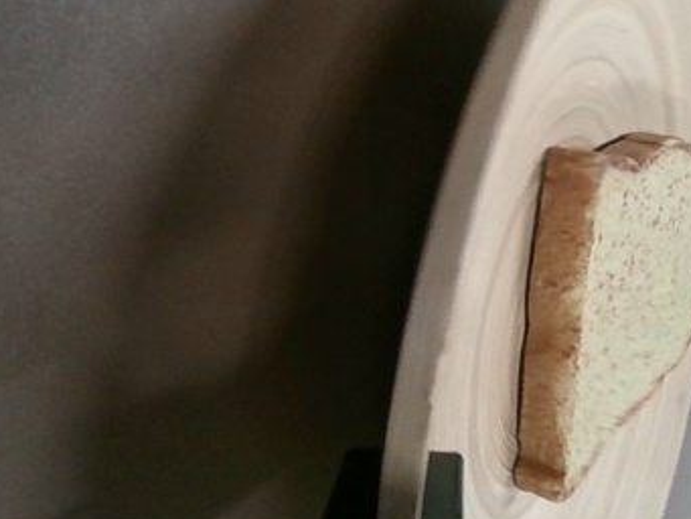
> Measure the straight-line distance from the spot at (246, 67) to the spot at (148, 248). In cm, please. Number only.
4.0
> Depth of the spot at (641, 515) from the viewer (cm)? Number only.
34.9
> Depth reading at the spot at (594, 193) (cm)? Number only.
22.0
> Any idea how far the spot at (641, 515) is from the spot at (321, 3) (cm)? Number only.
28.6
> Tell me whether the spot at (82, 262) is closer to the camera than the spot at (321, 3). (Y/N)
Y.
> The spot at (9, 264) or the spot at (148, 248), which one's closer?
spot at (9, 264)
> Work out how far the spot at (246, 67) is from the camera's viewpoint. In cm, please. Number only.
15.8
